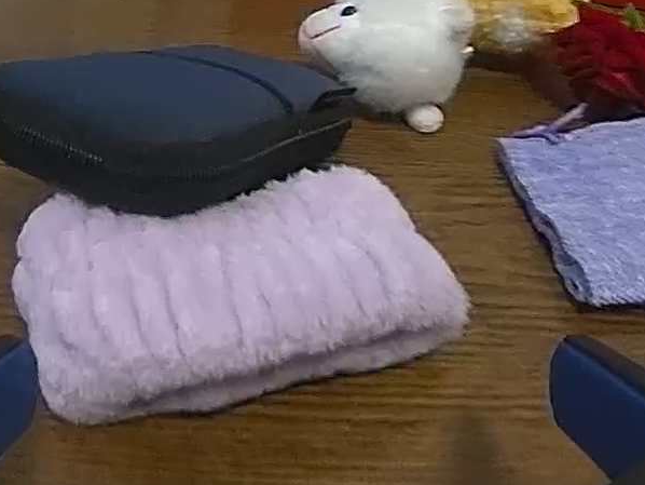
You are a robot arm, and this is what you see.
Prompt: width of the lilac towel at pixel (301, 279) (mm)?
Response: approximately 47 millimeters

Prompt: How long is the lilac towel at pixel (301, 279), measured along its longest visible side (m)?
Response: approximately 0.101 meters

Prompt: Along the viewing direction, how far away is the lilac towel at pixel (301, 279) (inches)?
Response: approximately 7.0 inches

